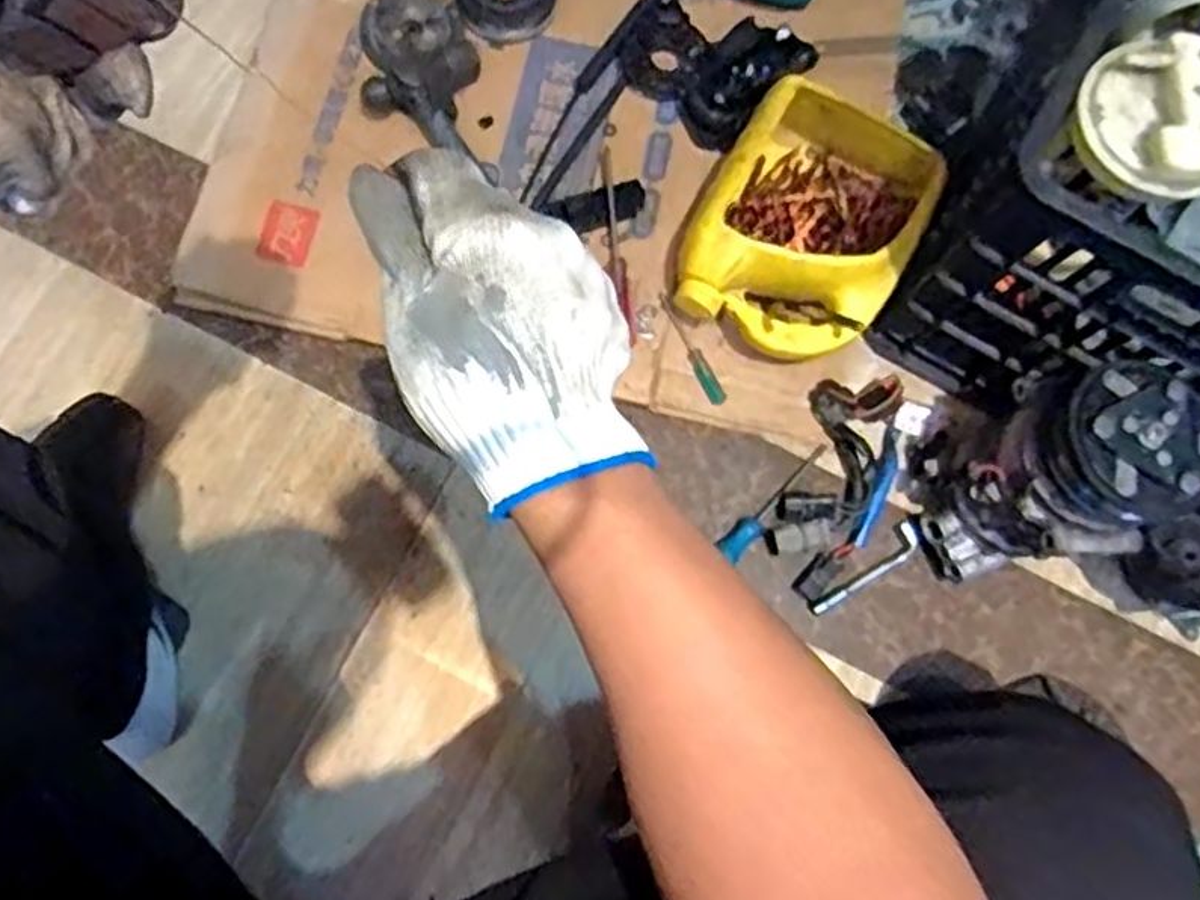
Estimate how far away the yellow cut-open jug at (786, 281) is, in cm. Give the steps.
Edge pixels: (867, 111), (744, 343)
Physical span ~ 23.4 cm
Span in the image = sqrt((867 - 744)**2 + (343 - 111)**2) = 263 px
Focal length ~ 900 px
Depth = focal length * physical span / span in the image = 900 * 23.4 / 263 = 80.1 cm
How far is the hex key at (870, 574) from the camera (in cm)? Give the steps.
Edge pixels: (816, 616), (917, 525)
Physical span ~ 11.9 cm
Span in the image = sqrt((917 - 816)**2 + (616 - 525)**2) = 136 px
Depth = focal length * physical span / span in the image = 900 * 11.9 / 136 = 78.8 cm
